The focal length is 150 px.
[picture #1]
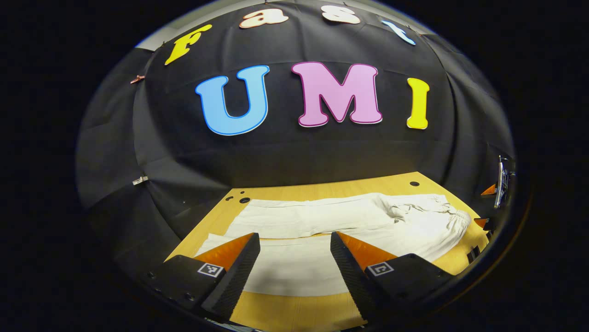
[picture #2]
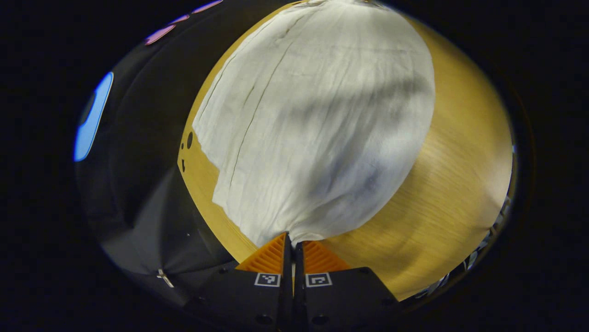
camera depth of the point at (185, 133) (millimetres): 416
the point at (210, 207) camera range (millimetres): 266
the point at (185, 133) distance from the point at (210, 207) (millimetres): 359
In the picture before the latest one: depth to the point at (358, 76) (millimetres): 437
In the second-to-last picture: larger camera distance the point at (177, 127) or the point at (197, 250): point at (177, 127)
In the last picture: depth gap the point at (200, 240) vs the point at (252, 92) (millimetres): 262
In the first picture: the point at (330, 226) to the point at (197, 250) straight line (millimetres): 463
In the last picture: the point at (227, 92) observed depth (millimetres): 243
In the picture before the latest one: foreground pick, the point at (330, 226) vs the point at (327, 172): point at (330, 226)
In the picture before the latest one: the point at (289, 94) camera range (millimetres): 496
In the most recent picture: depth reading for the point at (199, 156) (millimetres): 312
